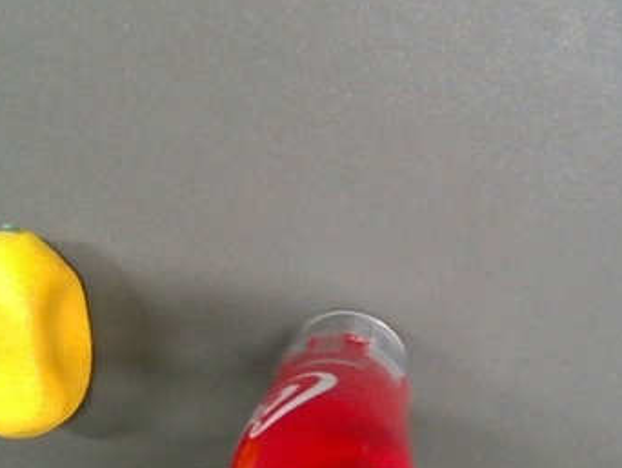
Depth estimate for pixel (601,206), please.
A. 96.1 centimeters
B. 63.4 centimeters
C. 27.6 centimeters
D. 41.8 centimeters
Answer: C
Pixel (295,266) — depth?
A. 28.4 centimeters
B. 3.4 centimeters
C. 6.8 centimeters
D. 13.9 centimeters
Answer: A
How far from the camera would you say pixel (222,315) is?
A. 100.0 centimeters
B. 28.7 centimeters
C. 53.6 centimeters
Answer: B
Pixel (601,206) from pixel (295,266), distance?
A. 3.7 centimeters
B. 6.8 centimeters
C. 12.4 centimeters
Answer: C
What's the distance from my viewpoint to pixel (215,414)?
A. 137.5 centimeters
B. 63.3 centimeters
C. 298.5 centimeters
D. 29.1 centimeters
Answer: D
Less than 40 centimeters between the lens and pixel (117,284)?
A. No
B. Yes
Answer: B
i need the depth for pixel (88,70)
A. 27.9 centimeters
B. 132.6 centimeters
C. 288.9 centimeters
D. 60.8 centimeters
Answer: A
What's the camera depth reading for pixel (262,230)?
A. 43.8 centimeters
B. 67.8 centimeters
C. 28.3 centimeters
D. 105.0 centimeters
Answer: C
